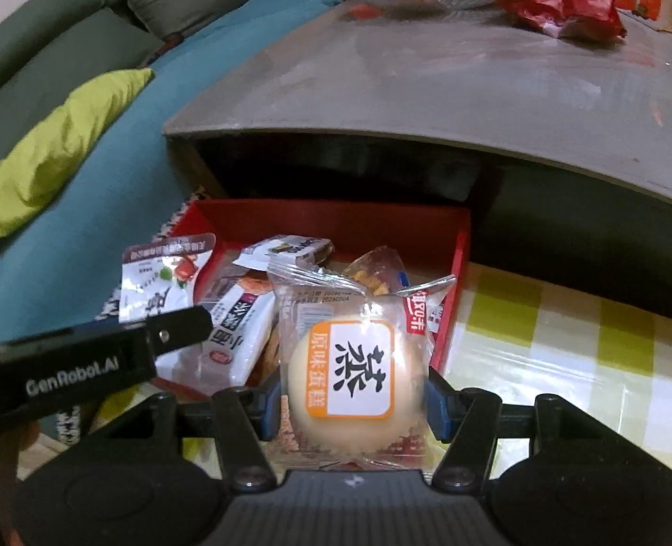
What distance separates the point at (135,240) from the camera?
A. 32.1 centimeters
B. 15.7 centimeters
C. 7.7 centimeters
A
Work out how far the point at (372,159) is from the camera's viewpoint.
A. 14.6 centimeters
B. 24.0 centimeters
B
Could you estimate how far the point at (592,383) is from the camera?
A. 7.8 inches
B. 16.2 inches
A
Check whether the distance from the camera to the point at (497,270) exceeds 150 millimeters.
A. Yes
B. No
A
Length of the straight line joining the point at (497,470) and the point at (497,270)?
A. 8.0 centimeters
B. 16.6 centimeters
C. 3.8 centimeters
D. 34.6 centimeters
B
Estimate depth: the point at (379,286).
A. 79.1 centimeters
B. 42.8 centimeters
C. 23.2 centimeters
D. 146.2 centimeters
C
